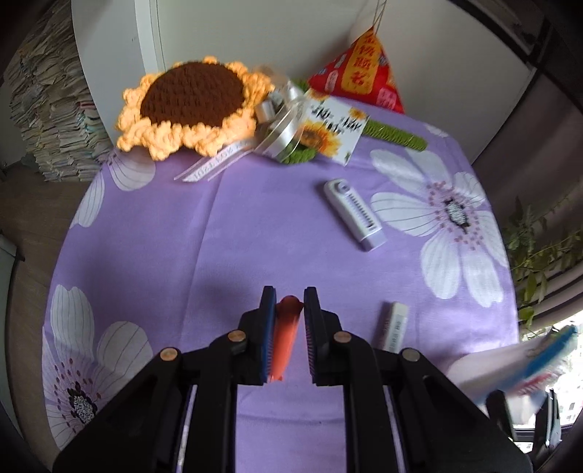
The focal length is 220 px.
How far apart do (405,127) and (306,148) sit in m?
0.213

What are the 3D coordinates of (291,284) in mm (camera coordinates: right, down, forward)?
(-1, 36, 171)

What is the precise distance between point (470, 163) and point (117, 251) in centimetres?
99.9

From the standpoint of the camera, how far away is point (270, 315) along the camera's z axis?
0.095m

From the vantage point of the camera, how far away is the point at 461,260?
0.203 metres

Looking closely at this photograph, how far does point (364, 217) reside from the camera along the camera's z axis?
19.2 cm

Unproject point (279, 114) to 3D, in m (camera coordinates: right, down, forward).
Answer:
(-0.013, -0.125, 0.202)

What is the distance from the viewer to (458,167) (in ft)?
0.929

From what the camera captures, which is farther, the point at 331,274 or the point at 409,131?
the point at 409,131

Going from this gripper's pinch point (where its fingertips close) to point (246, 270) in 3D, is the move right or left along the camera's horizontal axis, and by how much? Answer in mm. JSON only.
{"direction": "left", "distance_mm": 36}

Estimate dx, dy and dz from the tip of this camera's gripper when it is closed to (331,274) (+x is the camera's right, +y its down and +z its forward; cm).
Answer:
(3.1, -0.5, 4.8)

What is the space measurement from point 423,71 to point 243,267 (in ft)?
2.010

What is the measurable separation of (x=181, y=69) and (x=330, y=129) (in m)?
0.189

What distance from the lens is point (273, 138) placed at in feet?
0.634

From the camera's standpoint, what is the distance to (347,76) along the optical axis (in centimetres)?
33.3

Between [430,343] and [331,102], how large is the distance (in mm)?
292

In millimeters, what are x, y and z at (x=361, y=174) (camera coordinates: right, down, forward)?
(77, -72, 235)

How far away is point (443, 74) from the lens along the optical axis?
360 mm

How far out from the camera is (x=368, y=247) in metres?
0.186

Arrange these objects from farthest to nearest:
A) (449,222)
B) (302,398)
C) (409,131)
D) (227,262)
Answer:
1. (409,131)
2. (449,222)
3. (227,262)
4. (302,398)

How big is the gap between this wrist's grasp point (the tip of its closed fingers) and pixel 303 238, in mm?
70

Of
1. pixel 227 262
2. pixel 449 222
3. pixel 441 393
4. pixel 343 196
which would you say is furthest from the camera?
pixel 449 222

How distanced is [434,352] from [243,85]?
1.150 feet

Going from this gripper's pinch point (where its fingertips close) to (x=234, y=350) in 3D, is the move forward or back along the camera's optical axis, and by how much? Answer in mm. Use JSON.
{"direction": "back", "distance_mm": 58}

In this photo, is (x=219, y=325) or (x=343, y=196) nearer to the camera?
(x=219, y=325)

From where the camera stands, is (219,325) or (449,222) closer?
(219,325)

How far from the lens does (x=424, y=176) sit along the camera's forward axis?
0.253m
